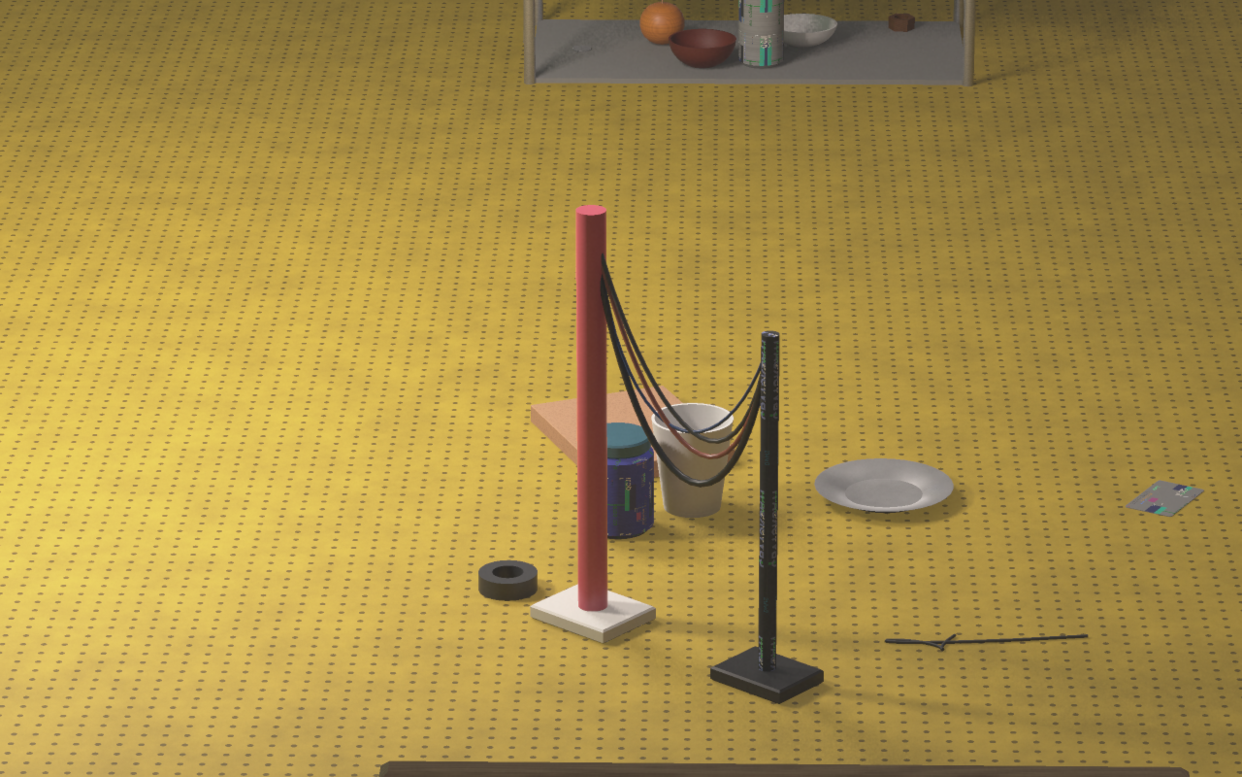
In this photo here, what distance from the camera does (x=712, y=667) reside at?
14.856ft

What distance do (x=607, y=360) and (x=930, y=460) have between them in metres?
0.47

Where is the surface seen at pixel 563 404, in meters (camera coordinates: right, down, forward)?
(-0.064, 0.018, 5.163)

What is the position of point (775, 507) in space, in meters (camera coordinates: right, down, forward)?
(0.148, 0.114, 4.457)

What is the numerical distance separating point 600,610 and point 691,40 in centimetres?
189.8

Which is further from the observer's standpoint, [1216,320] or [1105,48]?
[1105,48]

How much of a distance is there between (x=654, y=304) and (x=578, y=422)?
947 millimetres

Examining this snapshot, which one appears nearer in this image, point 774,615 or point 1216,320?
point 774,615

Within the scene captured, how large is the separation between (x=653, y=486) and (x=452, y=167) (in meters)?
1.22

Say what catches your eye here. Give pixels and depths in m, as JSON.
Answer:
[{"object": "card", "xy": [1164, 498], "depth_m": 4.957}]

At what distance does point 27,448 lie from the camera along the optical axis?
5100 millimetres

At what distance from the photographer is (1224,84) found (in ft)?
20.73

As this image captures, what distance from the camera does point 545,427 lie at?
16.815ft

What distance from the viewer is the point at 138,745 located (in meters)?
4.40

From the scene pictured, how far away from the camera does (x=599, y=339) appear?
454.8cm

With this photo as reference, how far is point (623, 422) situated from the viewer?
488.0cm

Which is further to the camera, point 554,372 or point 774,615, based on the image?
point 554,372

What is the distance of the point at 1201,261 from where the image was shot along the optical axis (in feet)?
18.55
